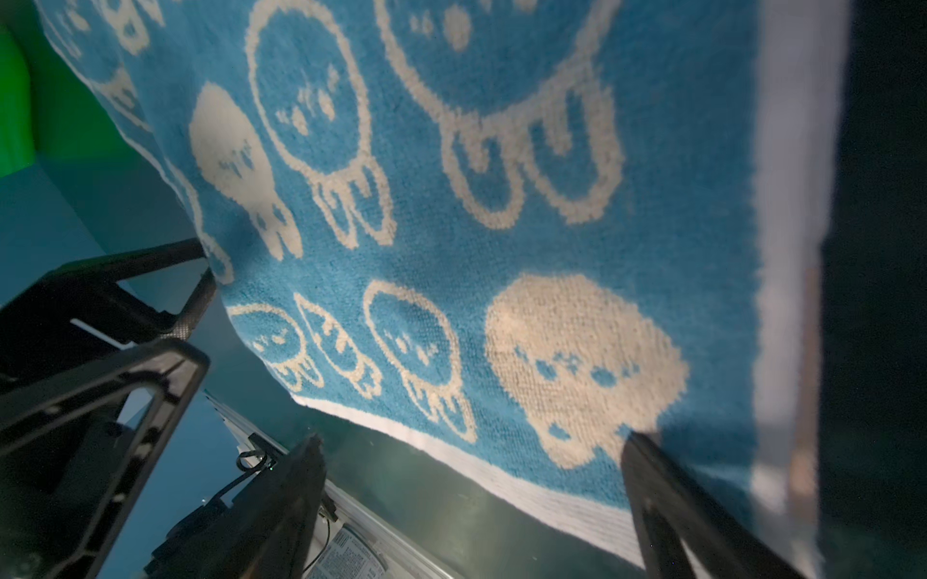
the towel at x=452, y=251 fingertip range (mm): 56
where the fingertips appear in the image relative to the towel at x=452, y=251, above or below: below
